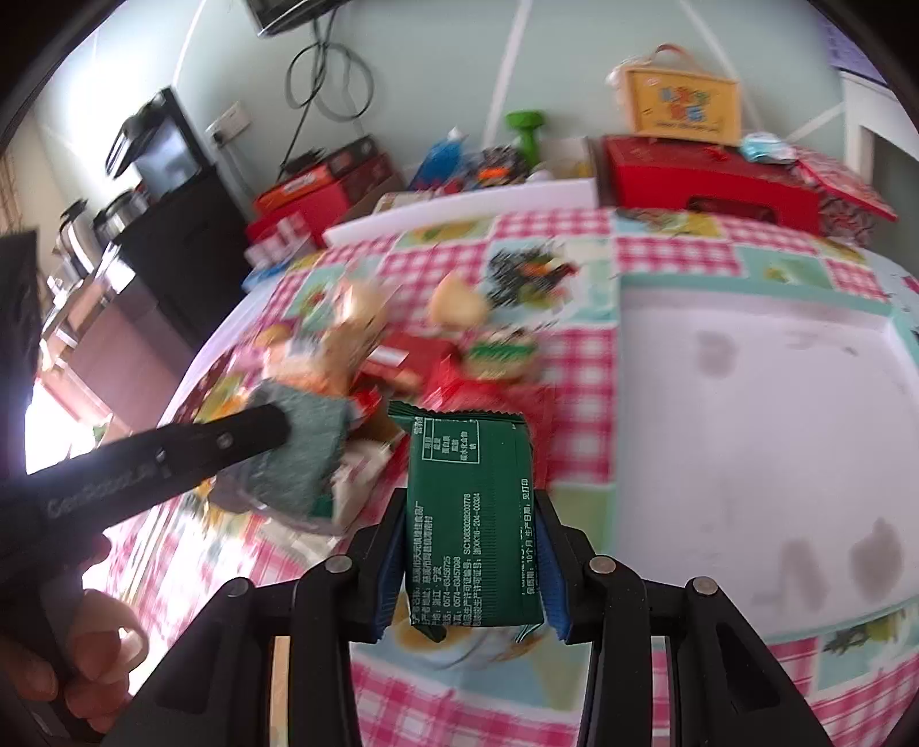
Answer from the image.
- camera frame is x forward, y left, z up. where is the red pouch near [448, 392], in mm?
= 172, 9, 6
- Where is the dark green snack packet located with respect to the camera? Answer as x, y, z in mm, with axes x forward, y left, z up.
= 100, -1, -31
